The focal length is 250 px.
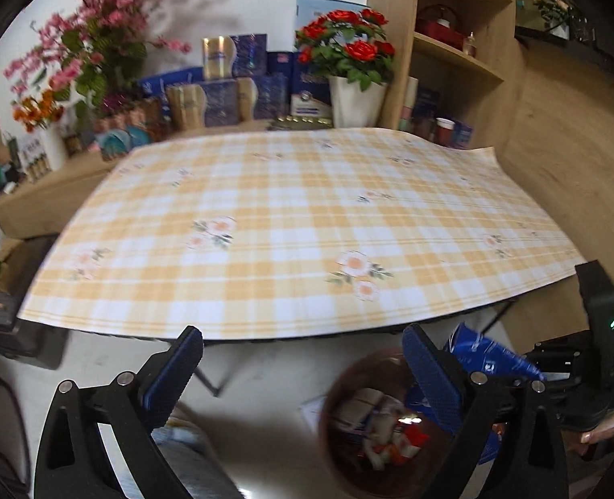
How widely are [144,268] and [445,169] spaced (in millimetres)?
657

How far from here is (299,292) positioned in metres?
0.243

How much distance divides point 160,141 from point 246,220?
602 millimetres

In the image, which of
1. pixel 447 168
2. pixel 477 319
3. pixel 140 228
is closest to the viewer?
pixel 140 228

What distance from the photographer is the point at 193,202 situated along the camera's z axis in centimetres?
34.3

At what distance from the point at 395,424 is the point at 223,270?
461 millimetres

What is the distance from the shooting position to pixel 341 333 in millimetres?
217

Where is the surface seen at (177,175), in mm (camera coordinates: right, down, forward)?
(-242, -140, 406)

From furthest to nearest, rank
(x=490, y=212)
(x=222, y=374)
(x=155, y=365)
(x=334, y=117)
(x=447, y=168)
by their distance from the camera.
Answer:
(x=334, y=117) > (x=222, y=374) > (x=447, y=168) > (x=490, y=212) > (x=155, y=365)

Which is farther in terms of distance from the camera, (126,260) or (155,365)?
(126,260)

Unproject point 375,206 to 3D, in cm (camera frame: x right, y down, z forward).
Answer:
(10.5, -6.7, 36.8)

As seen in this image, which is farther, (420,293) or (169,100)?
(169,100)

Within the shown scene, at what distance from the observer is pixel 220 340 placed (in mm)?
199

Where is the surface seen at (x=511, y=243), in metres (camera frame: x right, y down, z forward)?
(0.378, -0.013, 0.344)

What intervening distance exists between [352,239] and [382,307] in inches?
3.98

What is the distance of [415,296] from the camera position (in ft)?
0.816

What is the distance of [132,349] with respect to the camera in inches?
23.83

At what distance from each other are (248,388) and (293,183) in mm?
540

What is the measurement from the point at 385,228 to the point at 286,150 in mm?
297

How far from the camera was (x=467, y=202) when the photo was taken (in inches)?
16.66

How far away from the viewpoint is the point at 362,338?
0.728 m

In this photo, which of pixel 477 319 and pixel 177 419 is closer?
pixel 177 419

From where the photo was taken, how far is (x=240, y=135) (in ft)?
1.880
